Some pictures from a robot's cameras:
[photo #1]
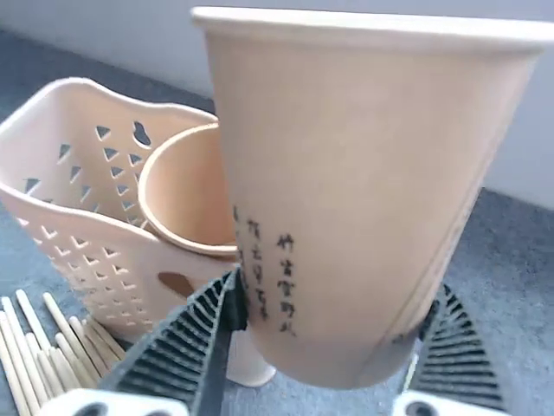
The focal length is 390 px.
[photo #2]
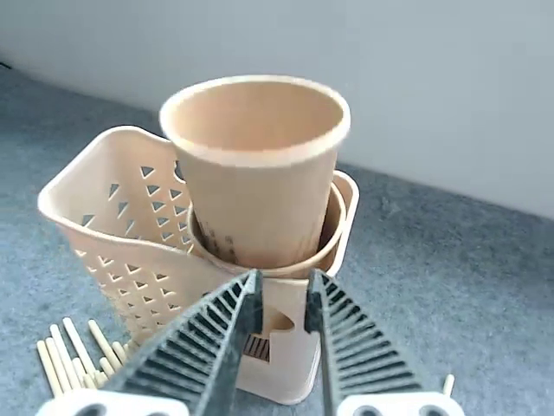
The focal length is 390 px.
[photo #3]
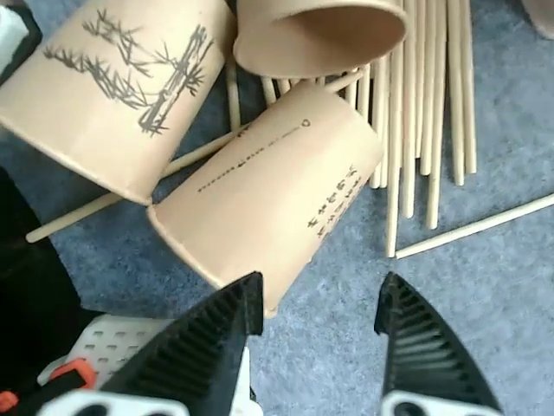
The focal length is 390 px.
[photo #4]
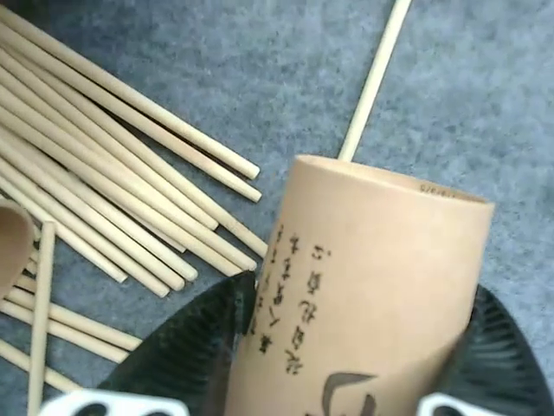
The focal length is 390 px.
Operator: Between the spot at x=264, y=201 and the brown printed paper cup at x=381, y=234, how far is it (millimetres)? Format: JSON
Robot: {"estimate_mm": 89}
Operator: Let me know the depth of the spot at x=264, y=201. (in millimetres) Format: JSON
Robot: {"estimate_mm": 168}
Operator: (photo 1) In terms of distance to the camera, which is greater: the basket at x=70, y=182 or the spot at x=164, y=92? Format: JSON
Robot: {"estimate": "spot at x=164, y=92"}
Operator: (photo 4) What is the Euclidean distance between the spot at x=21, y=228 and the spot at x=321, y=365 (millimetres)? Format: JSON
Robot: {"estimate_mm": 132}
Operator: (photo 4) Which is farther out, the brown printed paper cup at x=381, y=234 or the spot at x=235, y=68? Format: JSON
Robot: {"estimate": "spot at x=235, y=68"}
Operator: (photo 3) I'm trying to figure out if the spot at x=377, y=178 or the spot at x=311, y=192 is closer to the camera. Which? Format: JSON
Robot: {"estimate": "spot at x=311, y=192"}
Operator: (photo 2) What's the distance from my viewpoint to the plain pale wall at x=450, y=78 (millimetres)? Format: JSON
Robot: {"estimate_mm": 357}
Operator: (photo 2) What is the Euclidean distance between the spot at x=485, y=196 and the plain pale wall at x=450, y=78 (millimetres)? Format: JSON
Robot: {"estimate_mm": 139}
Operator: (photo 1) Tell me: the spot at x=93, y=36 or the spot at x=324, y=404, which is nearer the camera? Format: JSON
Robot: {"estimate": "spot at x=324, y=404"}
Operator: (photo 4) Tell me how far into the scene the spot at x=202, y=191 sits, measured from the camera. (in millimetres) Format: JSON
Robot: {"estimate_mm": 166}
